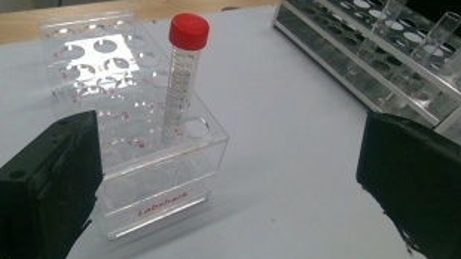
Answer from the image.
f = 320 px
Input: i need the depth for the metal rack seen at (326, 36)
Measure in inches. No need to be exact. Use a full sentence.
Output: Looking through the camera, the metal rack seen at (326, 36) is about 15 inches away.
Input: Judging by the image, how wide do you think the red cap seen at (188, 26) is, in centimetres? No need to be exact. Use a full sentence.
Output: The red cap seen at (188, 26) is approximately 2 centimetres in width.
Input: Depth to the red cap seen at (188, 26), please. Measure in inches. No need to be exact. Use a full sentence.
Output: The red cap seen at (188, 26) is at a depth of 7 inches.
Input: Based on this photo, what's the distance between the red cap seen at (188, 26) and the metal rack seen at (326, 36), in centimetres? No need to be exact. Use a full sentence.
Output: The red cap seen at (188, 26) and the metal rack seen at (326, 36) sit about 26 centimetres from each other.
